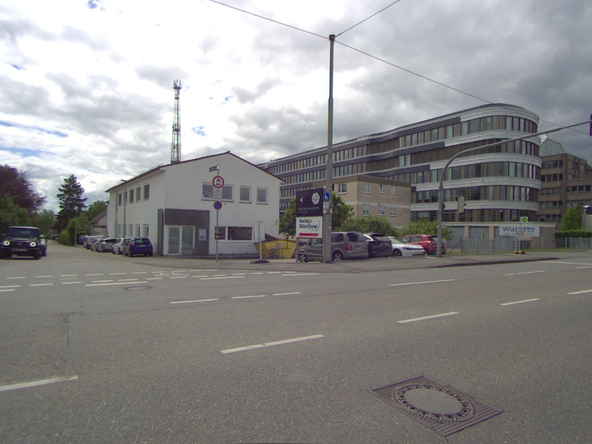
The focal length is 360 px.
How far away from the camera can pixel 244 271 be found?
12.8 metres

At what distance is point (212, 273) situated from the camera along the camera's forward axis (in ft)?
39.0

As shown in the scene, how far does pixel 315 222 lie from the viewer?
17559mm

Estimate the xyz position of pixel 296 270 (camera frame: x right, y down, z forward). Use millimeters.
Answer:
(-12, 1726, 13459)

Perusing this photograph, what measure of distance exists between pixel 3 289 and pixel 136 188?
28.6 meters

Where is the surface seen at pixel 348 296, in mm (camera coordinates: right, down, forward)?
(1139, 1573, 8052)

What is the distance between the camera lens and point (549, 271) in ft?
46.4

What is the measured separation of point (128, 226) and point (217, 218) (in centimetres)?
1332

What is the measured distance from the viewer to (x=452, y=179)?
62.1 m

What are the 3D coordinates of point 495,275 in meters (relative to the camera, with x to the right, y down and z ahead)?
(6.70, 1.74, 12.61)

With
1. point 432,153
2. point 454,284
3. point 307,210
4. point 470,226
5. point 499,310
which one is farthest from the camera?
point 432,153

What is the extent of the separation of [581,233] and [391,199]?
2096 cm

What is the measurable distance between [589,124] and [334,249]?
39.0 feet

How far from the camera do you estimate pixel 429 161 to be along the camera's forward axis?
65477 millimetres

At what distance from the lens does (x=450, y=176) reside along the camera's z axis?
62553mm

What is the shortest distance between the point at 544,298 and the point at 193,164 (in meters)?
25.8

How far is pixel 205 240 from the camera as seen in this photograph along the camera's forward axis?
1168 inches

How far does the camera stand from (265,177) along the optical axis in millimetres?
33447

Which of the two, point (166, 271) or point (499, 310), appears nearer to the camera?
point (499, 310)

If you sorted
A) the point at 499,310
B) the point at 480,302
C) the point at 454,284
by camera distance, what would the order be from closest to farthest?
the point at 499,310 → the point at 480,302 → the point at 454,284

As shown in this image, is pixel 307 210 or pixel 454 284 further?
pixel 307 210

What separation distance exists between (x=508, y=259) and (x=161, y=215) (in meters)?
23.4

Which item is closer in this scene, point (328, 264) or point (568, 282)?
point (568, 282)
